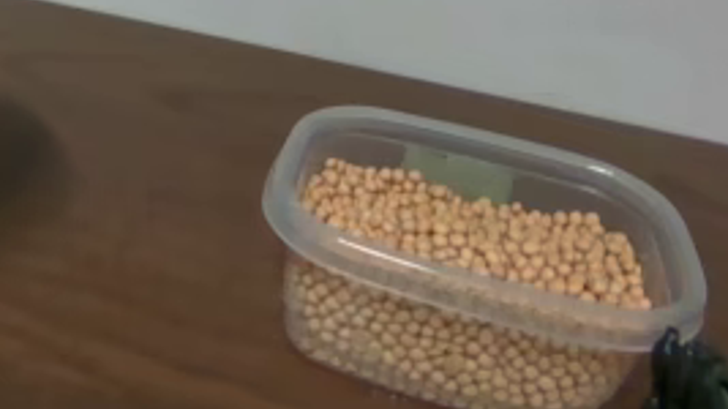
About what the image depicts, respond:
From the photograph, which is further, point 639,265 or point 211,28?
point 211,28

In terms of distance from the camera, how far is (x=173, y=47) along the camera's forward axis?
593mm

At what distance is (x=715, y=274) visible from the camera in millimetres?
498

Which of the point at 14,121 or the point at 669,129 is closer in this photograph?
the point at 14,121

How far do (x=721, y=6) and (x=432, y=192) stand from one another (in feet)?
0.966

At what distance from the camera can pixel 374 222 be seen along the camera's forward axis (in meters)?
0.368

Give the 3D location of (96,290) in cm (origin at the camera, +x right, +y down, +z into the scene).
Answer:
(-11.5, 3.7, 37.0)

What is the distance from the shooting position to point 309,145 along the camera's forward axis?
37.3cm

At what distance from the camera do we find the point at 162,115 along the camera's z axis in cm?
50.9

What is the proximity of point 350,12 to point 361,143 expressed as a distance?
234mm

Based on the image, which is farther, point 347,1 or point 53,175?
point 347,1

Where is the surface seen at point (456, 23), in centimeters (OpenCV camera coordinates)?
(5.9, -12.2, 60.9)

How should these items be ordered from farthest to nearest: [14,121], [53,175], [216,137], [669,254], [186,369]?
[216,137] > [14,121] > [53,175] > [669,254] > [186,369]

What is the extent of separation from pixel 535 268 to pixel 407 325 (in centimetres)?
6.0

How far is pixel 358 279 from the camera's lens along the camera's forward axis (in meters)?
0.316

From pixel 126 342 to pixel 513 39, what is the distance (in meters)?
0.365

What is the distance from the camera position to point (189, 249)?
0.409m

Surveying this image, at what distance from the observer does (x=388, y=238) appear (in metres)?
0.361

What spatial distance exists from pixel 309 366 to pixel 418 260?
3.06 inches

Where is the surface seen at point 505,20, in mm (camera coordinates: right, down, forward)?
(90, -122, 606)

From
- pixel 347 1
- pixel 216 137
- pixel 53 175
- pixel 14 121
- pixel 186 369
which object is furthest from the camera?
pixel 347 1

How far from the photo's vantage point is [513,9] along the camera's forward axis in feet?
1.973

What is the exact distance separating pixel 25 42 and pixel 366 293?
344 mm
